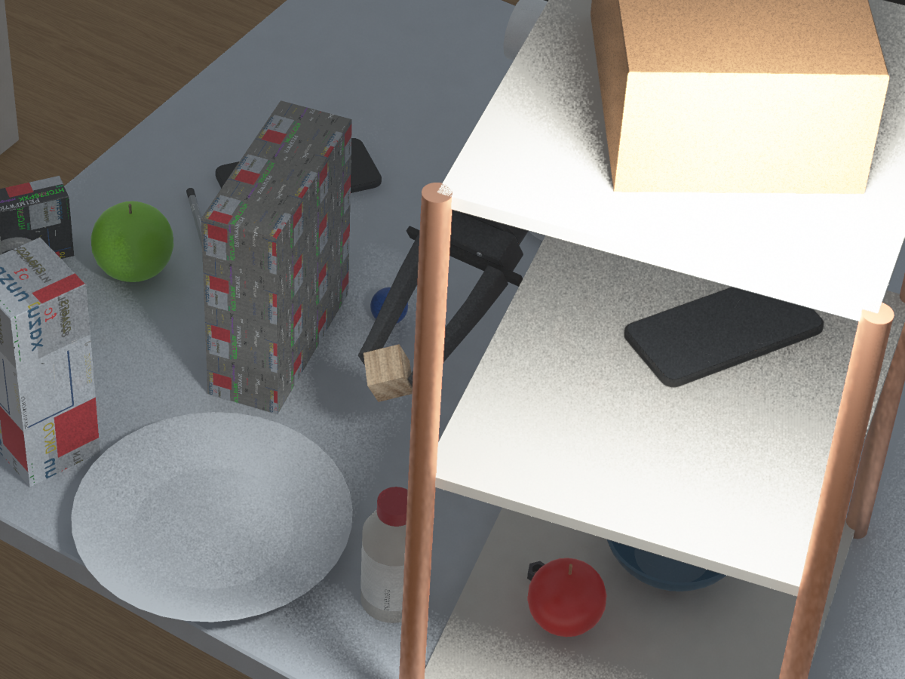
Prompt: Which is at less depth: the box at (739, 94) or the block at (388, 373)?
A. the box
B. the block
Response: A.

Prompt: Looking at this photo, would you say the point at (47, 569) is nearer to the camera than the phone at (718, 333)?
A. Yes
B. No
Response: B.

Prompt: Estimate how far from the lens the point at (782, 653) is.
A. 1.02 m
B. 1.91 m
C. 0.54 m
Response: B.

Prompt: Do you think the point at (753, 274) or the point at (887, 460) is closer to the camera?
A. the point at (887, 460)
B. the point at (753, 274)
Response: B.

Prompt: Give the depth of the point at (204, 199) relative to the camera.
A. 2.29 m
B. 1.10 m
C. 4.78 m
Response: A.

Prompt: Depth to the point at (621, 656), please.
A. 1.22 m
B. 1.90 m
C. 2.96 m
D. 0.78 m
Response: B.

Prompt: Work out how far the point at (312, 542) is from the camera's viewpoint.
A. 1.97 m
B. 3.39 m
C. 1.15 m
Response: A.

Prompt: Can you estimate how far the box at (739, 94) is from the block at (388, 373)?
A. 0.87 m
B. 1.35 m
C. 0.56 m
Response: C.

